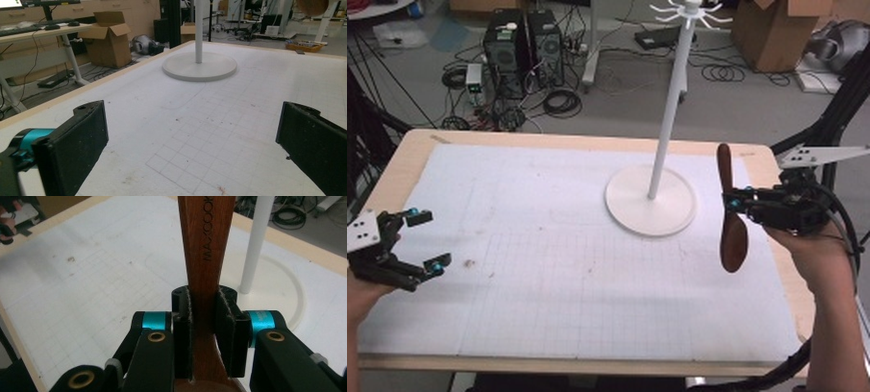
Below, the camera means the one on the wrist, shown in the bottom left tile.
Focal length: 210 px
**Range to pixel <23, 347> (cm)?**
39.2

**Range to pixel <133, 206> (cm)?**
63.1

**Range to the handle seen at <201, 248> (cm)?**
8.5

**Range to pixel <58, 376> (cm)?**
34.2

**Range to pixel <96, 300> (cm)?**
42.7

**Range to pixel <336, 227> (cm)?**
138.7

